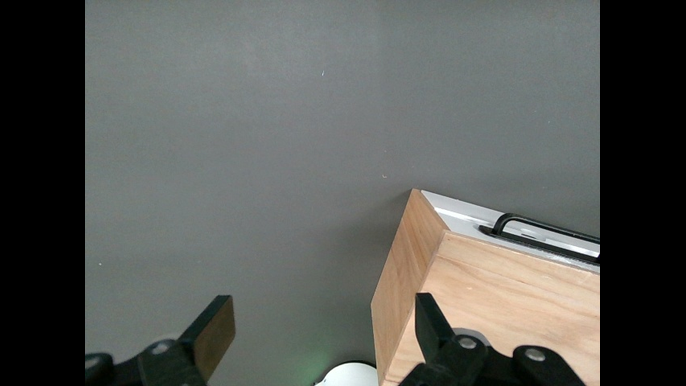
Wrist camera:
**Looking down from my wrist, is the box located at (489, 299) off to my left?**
no

